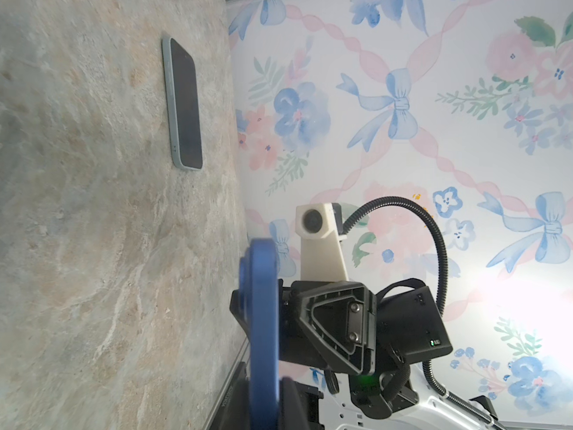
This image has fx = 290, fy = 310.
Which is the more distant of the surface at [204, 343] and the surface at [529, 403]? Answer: The surface at [529, 403].
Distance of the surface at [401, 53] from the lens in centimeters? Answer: 67.9cm.
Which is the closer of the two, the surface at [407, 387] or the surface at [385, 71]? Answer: The surface at [407, 387].
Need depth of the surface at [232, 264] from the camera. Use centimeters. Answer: 56.8cm.
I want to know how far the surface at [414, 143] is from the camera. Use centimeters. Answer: 69.1cm.
